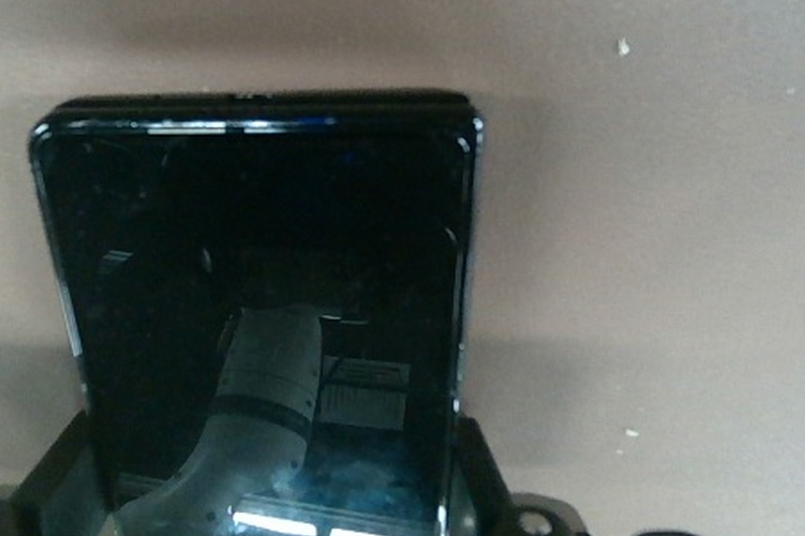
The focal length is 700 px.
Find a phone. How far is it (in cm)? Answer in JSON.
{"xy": [259, 250], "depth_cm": 11.7}
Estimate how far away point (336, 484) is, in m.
0.137
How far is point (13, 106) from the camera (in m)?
0.113
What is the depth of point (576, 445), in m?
0.150
